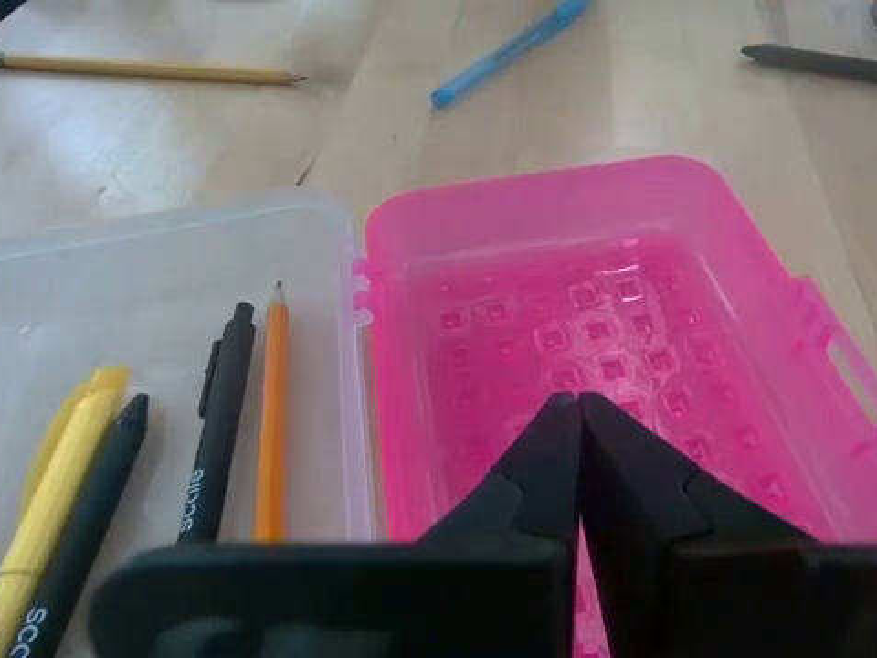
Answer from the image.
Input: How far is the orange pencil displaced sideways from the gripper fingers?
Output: 91 mm to the left
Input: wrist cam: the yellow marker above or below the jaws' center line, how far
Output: 44 mm down
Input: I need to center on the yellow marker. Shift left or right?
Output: left
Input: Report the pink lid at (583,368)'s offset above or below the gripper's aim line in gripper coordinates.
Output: 29 mm down
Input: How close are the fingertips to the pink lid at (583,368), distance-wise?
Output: about 96 mm
